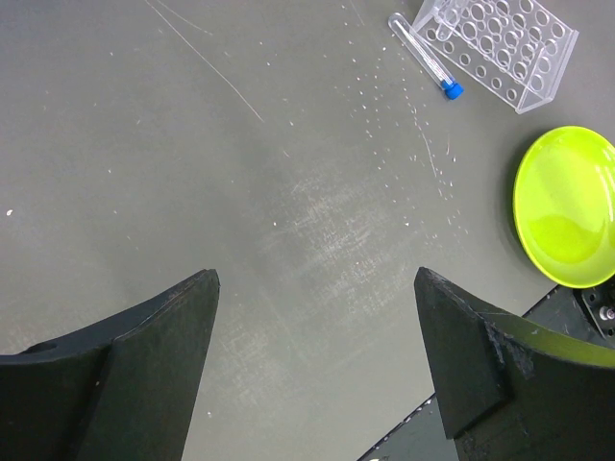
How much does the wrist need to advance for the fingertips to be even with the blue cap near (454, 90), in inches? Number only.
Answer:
8.6
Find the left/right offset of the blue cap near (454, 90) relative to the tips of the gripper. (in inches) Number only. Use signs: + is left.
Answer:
-4.7
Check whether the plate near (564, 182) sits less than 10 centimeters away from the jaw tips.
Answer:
nope
